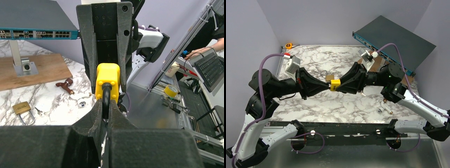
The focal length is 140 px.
- the wooden board at <49, 71> z-depth: 76.9 cm
- pixel <36, 141> distance from viewpoint: 3.2 cm
- estimated depth of pixel <54, 91>: 70.8 cm
